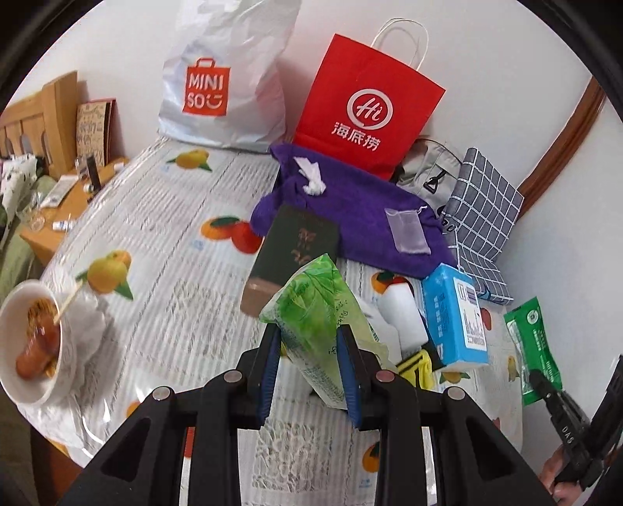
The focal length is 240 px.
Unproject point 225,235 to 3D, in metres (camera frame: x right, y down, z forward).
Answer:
(-0.107, -0.046, 0.296)

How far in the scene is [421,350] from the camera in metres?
0.267

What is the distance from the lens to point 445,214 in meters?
0.451

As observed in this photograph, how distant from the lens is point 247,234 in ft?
1.009

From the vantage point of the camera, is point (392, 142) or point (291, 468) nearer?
point (291, 468)

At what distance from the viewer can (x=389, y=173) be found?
0.469m

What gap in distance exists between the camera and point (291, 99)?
0.440 meters

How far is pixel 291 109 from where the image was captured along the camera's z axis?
45.4cm

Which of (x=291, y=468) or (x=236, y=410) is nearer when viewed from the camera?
(x=236, y=410)

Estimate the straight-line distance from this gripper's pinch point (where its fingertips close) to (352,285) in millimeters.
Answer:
204

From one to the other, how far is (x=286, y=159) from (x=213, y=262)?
0.725 ft

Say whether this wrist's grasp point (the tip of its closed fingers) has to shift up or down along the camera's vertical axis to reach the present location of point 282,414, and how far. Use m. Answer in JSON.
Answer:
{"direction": "down", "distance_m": 0.107}

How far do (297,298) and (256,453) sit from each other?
17.5 cm

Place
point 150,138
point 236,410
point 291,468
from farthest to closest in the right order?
point 150,138 → point 291,468 → point 236,410

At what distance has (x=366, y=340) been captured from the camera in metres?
0.130

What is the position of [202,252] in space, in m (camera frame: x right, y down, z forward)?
(-0.127, -0.021, 0.271)

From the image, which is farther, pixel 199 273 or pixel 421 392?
pixel 199 273

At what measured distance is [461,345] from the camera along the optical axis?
259mm

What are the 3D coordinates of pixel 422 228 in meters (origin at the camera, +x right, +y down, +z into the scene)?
(0.230, -0.084, 0.438)

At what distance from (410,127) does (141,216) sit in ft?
1.599

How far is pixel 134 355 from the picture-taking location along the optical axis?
181 millimetres

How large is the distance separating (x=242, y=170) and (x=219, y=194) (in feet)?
0.259

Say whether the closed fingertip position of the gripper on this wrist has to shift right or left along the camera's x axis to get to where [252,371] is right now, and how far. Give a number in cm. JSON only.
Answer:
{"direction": "left", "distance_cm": 1.9}

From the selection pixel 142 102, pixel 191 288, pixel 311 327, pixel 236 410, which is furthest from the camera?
pixel 142 102

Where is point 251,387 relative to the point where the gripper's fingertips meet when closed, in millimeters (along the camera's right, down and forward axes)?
(-19, 5, -58)

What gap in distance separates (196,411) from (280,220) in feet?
0.718

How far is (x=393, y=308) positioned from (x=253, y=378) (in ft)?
0.736
